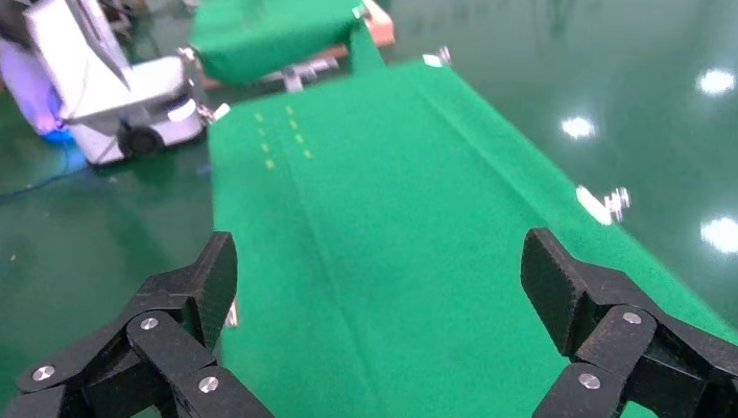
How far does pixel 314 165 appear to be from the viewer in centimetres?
83.7

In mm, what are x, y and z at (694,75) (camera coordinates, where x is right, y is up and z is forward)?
(1096, 448, 1572)

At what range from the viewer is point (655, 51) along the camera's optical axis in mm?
1712

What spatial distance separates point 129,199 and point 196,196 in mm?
248

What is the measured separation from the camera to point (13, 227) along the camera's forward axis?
1.475 m

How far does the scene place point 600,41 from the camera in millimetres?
1824

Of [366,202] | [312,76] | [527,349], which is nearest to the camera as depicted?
[527,349]

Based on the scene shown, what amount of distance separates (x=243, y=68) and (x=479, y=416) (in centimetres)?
109.4

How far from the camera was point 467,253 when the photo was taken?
640 millimetres

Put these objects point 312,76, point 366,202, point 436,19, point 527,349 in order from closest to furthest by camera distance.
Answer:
point 527,349
point 366,202
point 312,76
point 436,19

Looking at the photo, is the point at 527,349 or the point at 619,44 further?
the point at 619,44

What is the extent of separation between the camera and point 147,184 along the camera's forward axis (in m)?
1.538

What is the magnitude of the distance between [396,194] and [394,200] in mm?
12

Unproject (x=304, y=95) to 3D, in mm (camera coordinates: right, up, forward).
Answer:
(-147, 255, 1028)

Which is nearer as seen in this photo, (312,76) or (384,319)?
(384,319)

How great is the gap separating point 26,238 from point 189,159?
0.574 meters

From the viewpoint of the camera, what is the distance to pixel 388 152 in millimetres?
828

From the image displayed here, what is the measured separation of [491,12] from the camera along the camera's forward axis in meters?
2.173

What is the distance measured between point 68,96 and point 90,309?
0.799 meters

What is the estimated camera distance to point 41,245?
1390 mm

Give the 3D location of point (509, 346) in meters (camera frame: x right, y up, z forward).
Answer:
(0.164, -0.161, 0.535)

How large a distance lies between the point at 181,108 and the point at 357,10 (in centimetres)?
81.6
